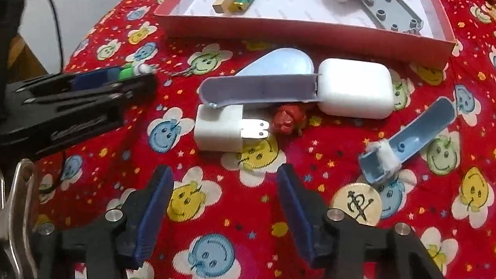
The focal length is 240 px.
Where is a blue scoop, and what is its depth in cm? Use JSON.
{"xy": [408, 142], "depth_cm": 11.4}
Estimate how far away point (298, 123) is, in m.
0.143
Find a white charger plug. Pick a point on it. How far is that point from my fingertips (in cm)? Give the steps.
Where the fingertips would meet: at (226, 173), depth: about 12.9 cm
White charger plug: at (221, 126), depth: about 14.2 cm
Ahead = object depth - fingertip depth = 14.2 - 12.9 = 1.3 cm
Right of the fingertips: about -0.3 cm
Down from the fingertips: about -2.5 cm
Distance = sqrt(ahead^2 + right^2 + down^2) = sqrt(1.3^2 + (-0.3)^2 + (-2.5)^2) = 2.8 cm
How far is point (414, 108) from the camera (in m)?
0.131
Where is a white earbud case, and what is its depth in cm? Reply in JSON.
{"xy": [355, 87], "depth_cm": 13.6}
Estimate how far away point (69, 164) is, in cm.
19.7
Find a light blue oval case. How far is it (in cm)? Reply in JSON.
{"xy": [279, 64], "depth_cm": 16.8}
